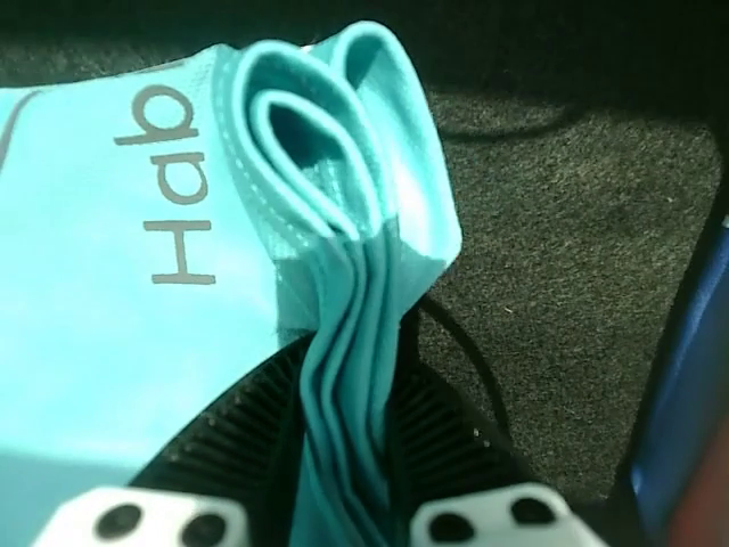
What's the camera's distance to pixel (598, 276)?
1: 6 centimeters
2: 10 centimeters
3: 4 centimeters
4: 16 centimeters
-> 4
Distance, pixel (597, 406) to pixel (80, 143)?
1: 10 centimeters
2: 17 centimeters
-> 2
how far pixel (463, 156) from pixel (596, 150)
1: 4 centimeters
2: 6 centimeters
-> 1
Which is closest to the camera between pixel (725, 427) and pixel (80, 75)?
1: pixel (80, 75)
2: pixel (725, 427)
-> 2
Could you estimate how far pixel (596, 150) is from the camera?
1: 10 centimeters
2: 15 centimeters
-> 2
How far does pixel (597, 406) lie from the point of view of this shot?
1: 11 centimeters
2: 17 centimeters
3: 6 centimeters
-> 2
Camera-to-pixel (463, 156) range?
1: 28 centimeters
2: 15 centimeters
3: 52 centimeters
-> 2
Using depth, how far is pixel (80, 75) from pixel (725, 427)?
1: 20 centimeters
2: 34 centimeters
3: 58 centimeters
-> 1
